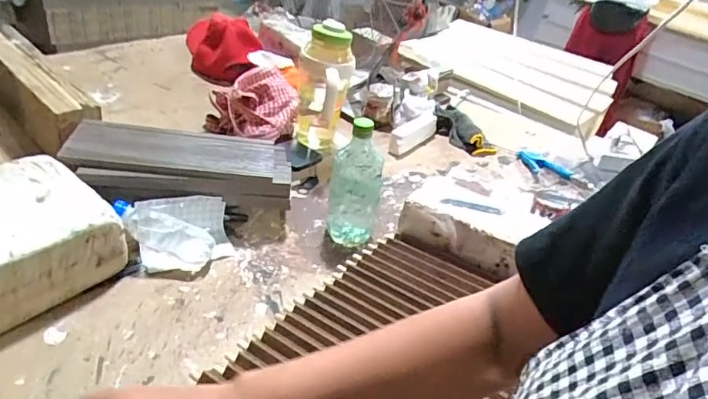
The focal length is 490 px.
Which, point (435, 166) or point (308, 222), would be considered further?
point (435, 166)

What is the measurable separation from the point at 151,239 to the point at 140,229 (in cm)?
2.1

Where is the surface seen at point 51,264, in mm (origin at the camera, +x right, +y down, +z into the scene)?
(-358, 77, 583)

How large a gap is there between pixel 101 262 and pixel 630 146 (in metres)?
1.161

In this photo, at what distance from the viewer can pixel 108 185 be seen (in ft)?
2.394

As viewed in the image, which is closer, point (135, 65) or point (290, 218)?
point (290, 218)

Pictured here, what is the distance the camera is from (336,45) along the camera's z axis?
944 millimetres

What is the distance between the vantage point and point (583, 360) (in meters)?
0.234

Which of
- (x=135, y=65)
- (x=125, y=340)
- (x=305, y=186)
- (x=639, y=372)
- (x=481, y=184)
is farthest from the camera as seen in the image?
(x=135, y=65)

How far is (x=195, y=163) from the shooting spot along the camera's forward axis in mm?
763

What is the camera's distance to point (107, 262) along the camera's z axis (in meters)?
0.651

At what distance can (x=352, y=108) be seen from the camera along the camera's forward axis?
1.316 metres

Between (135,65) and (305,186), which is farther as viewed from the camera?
(135,65)

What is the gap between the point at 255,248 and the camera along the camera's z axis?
77.9 centimetres

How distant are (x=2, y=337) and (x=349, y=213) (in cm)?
47.2

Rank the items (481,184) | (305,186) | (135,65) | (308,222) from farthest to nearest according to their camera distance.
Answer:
(135,65)
(481,184)
(305,186)
(308,222)

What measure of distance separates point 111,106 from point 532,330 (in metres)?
1.009

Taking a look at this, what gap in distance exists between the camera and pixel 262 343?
1.846 ft

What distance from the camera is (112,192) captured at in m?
0.736

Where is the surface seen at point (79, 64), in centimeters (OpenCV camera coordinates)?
(-68.2, -33.6, 122.6)

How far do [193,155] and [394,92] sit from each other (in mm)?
598

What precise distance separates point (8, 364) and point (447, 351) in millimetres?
483

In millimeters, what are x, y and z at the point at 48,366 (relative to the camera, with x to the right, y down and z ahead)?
(-343, 187, 554)
